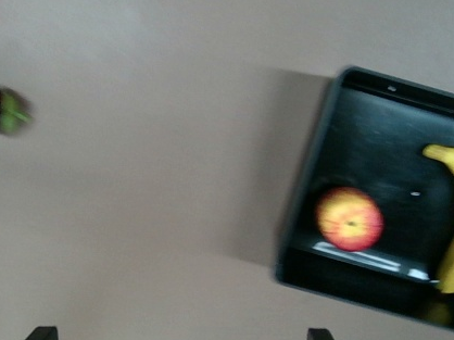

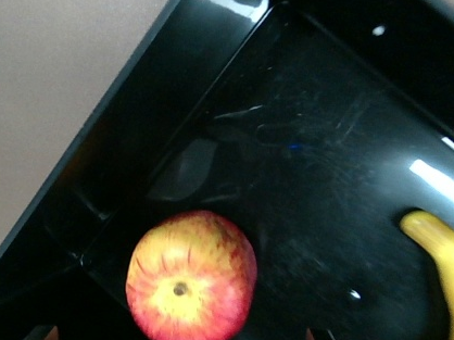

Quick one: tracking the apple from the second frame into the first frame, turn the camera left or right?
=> Right
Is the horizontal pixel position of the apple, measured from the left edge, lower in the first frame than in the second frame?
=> No
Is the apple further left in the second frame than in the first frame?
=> Yes
